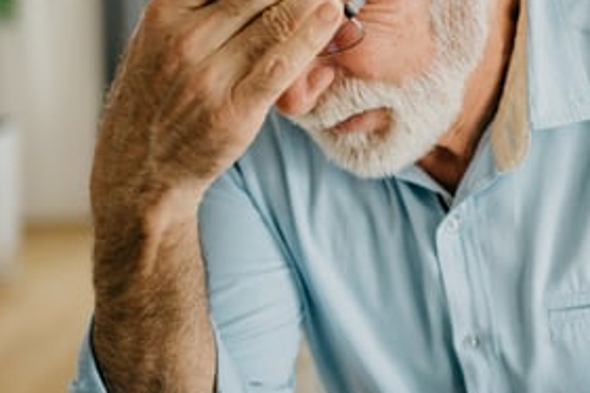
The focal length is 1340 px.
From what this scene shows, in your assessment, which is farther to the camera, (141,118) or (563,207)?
(563,207)

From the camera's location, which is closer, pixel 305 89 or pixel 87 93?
pixel 305 89

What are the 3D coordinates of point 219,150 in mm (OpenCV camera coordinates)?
(-58, -36, 1044)

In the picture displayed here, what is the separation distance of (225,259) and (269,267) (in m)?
0.05

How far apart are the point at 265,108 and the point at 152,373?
265mm

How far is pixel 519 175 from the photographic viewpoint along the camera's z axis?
1.26 m

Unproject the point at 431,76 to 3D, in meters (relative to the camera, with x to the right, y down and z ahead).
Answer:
(0.12, -0.11, 1.19)

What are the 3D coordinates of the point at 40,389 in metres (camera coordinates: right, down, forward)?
(-0.76, 0.58, 4.08)

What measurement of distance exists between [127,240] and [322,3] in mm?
258

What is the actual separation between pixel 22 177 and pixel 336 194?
4.98 meters

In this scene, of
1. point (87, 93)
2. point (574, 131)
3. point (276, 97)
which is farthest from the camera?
point (87, 93)

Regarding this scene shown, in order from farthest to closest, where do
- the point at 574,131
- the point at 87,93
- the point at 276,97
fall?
the point at 87,93 → the point at 574,131 → the point at 276,97

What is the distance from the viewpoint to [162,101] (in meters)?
1.04

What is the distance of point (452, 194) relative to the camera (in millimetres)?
1306

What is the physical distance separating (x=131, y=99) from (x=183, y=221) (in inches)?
5.1

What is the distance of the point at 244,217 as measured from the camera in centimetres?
130

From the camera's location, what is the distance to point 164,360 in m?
1.14

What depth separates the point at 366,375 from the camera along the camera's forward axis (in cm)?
132

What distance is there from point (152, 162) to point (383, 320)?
1.15 ft

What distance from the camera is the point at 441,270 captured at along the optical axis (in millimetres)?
1265

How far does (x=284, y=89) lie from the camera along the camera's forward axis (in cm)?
103

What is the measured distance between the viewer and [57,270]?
5.35 m

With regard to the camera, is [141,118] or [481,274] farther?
[481,274]
